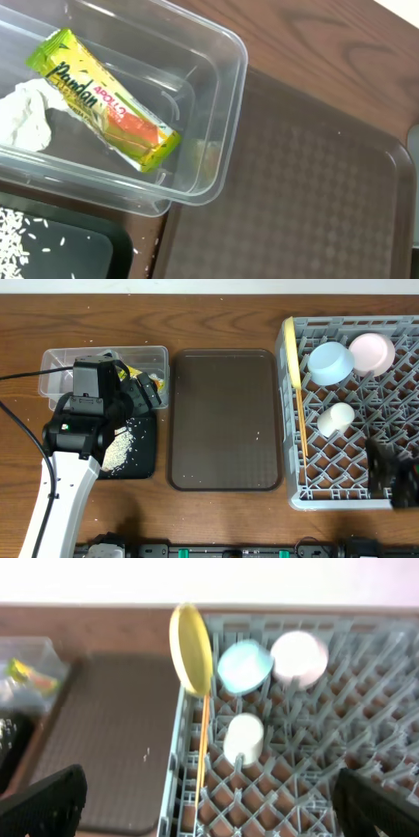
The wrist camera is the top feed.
the depth at the black tray at pixel (84, 278), in cm? Roughly is fine. Number only.

28

will need to grip the green-and-yellow wrapper at pixel (104, 99), how wide is it
I need it in cm. Roughly is fine. Number only.

4

What is the length of the green-and-yellow wrapper at pixel (104, 99) at its widest or tallest, whichever is longer, in cm? Roughly is fine. Number only.

14

The green-and-yellow wrapper at pixel (104, 99) — depth, in cm? Roughly is fine. Number only.

29

